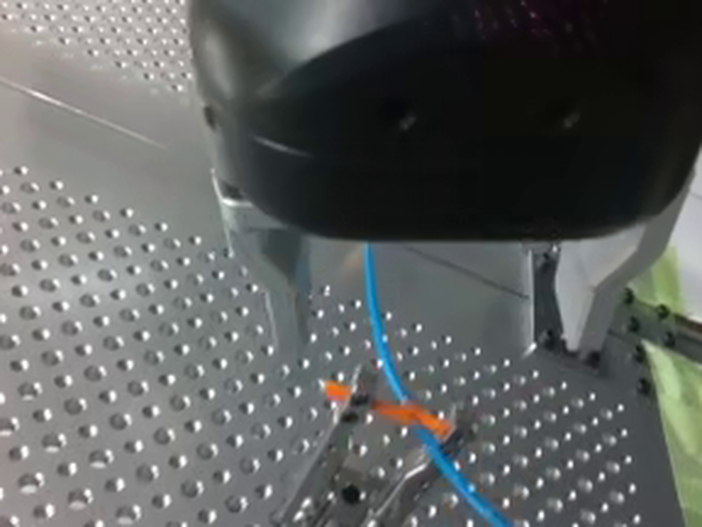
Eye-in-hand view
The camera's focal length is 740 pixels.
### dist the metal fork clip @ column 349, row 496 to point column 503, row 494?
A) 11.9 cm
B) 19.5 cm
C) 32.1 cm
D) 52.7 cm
B

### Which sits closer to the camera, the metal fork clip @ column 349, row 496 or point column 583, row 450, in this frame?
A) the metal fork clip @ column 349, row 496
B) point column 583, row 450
A

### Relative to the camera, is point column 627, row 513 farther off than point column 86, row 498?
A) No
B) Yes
B

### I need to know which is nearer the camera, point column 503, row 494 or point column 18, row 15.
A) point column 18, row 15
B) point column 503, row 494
B

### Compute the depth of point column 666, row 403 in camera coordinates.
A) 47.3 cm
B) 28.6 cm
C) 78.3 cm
A

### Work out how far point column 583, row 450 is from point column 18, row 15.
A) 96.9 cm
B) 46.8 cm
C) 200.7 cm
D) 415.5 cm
B

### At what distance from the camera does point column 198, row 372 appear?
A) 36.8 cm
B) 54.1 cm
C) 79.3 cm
A

